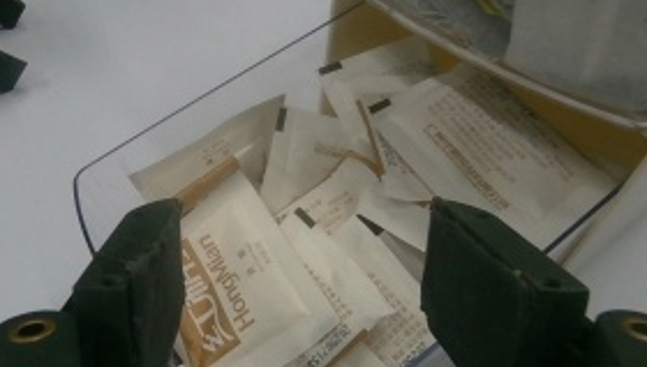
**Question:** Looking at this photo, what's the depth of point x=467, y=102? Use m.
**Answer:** Point x=467, y=102 sits about 0.173 metres away.

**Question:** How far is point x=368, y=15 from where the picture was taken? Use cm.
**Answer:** Close to 21.3 centimetres.

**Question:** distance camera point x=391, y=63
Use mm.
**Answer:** I'd say 213 millimetres.

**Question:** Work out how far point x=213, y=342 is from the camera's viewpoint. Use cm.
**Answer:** 15.3 centimetres, roughly.

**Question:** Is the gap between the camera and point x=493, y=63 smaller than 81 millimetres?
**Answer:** no

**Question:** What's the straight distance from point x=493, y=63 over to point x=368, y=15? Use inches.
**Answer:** Close to 3.1 inches.

